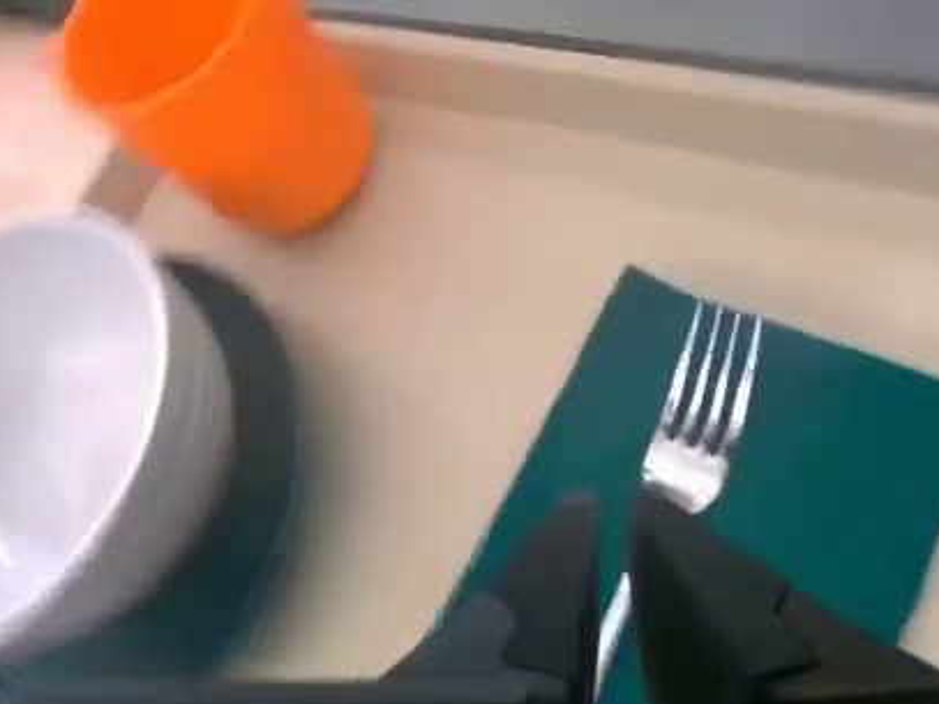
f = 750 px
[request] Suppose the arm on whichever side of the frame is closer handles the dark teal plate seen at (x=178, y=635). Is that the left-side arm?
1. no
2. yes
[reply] 2
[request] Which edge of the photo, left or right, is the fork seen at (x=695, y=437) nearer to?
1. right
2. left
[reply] 1
